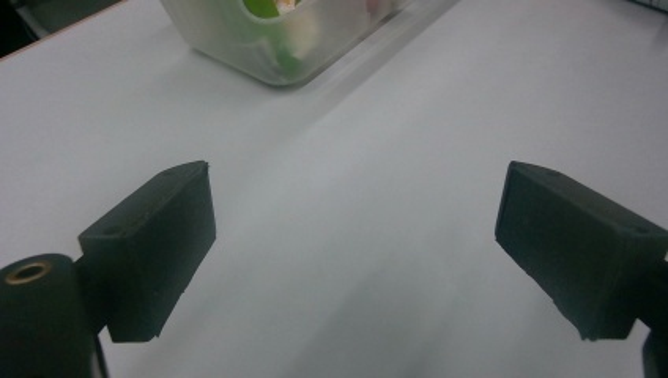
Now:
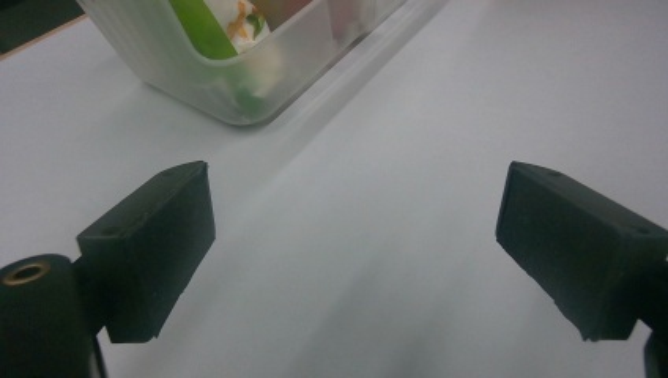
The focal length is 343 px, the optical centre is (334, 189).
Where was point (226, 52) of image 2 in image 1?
[270, 12]
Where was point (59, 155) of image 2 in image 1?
[117, 106]
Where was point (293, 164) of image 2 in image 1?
[324, 120]
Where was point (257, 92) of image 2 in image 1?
[296, 53]
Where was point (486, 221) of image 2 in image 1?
[498, 173]
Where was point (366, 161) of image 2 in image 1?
[390, 120]
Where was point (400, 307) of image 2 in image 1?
[413, 239]
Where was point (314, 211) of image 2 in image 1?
[340, 159]
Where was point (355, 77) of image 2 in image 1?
[385, 49]
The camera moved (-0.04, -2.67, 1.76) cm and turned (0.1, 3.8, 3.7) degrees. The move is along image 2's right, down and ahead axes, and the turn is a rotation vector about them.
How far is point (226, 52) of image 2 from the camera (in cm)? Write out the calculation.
Same point in image 1: (270, 12)
Lens distortion: small
Without the rotation = (270, 12) rotated by (-0.1, -3.8, -3.7) degrees = (235, 15)
Shift in y = 15 - 52 = -37 px
Pixels from centre = 15 - 189 = -174 px
Depth = (focal length * move down - pixels from centre * move ahead) / shift = (343 * (-2.67) - (-174) * 1.76) / (-37) = (-915.81 - (-306.24)) / (-37) = -609.57 / (-37) = 16.5 cm
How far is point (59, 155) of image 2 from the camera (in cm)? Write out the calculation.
Same point in image 1: (117, 106)
Lens distortion: small
Without the rotation = (117, 106) rotated by (-0.1, -3.8, -3.7) degrees = (79, 118)
Shift in y = 118 - 155 = -37 px
Pixels from centre = 118 - 189 = -71 px
Depth = (focal length * move down - pixels from centre * move ahead) / shift = (343 * (-2.67) - (-71) * 1.76) / (-37) = (-915.81 - (-124.96)) / (-37) = -790.85 / (-37) = 21.4 cm
